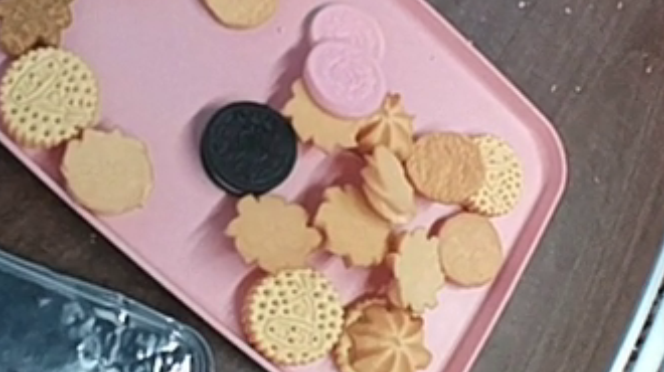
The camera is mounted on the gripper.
Turned a quarter turn counterclockwise, would the tan cookie @ (x=270, y=230) sit above the brown cookie @ (x=33, y=13) in the picture?
=> yes
From the camera's view, does putting your hand on the right side of the tan cookie @ (x=270, y=230) and pushing move the tan cookie @ (x=270, y=230) toward the brown cookie @ (x=33, y=13)?
=> yes
For someone facing the lens head-on, which arm, left or right, would have to reach across their body to touch the pink tray @ (x=172, y=65)?
=> left
If the photo is rotated 90 degrees clockwise, which ends up farther right: the tan cookie @ (x=270, y=230) or the brown cookie @ (x=33, y=13)?
=> the brown cookie
